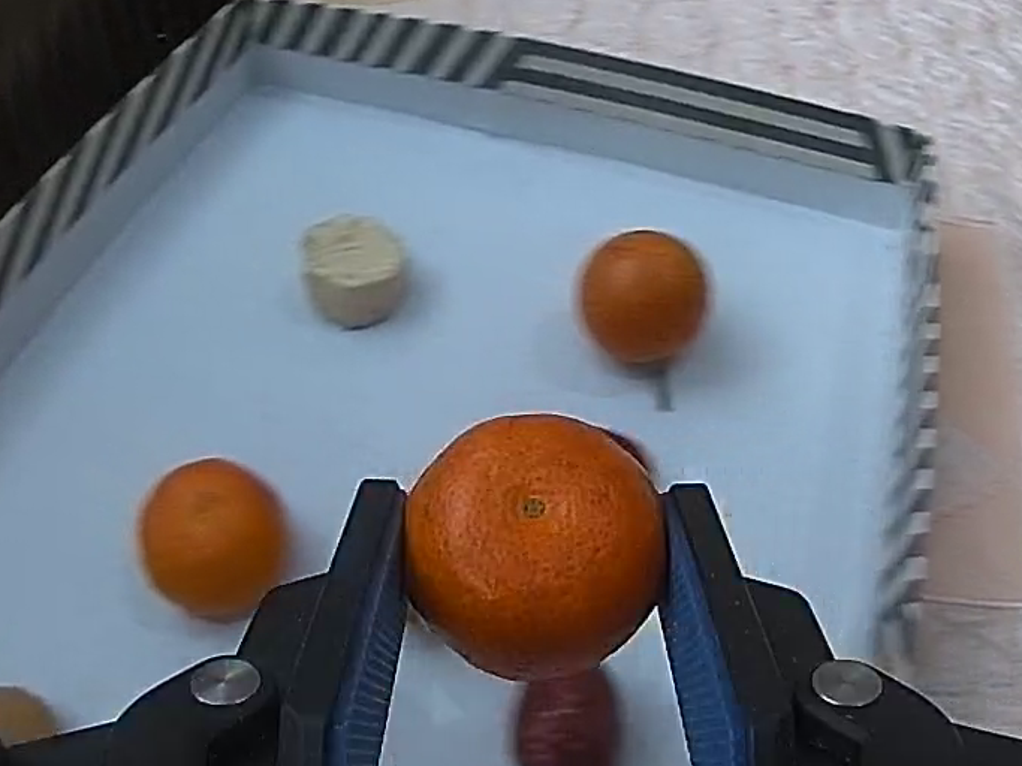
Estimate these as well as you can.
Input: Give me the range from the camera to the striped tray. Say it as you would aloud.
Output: Twenty-three centimetres
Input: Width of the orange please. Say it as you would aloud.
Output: Three centimetres
